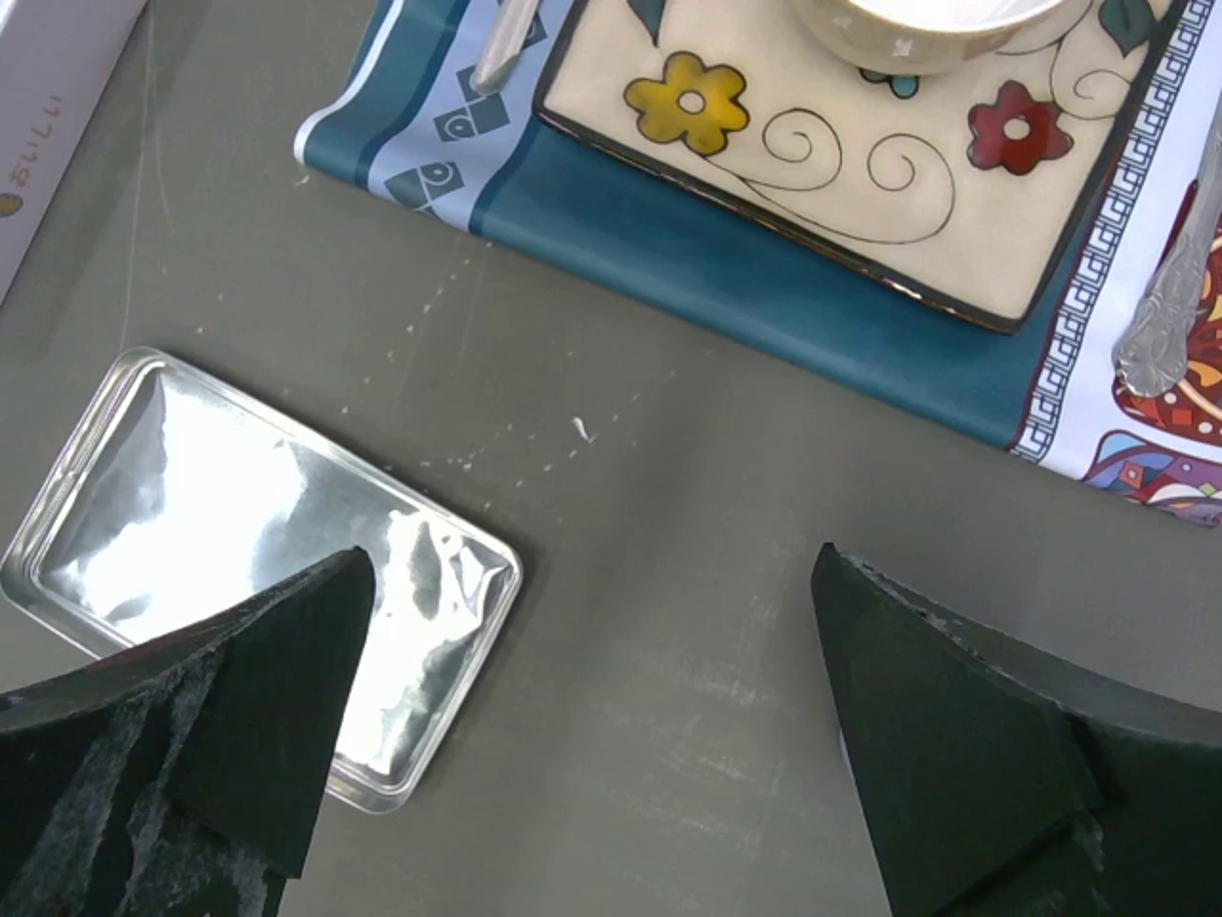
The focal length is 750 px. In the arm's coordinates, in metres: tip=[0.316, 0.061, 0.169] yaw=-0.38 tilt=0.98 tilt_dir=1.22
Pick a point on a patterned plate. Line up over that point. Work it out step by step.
Patterned plate: pixel (862, 172)
Going straight down, the gripper lands at: (611, 556)
Error right in the image: about 0.100 m
Error up in the image: about 0.152 m
Image right, in the arm's axes = (cos(yaw), sin(yaw)) = (cos(-0.38), sin(-0.38)) = (0.929, -0.371)
Image up, in the arm's axes = (-sin(yaw), cos(yaw)) = (0.371, 0.929)
Move = error right * image right + error up * image up = 0.100 * (0.929, -0.371) + 0.152 * (0.371, 0.929) = (0.149, 0.104) m
Target = tip + move = (0.316, 0.061) + (0.149, 0.104) = (0.465, 0.165) m
Length of the move = sqrt(0.149^2 + 0.104^2) = 0.182 m
Lined up before moving (within 0.02 m)? 0.182 >= 0.02, so no
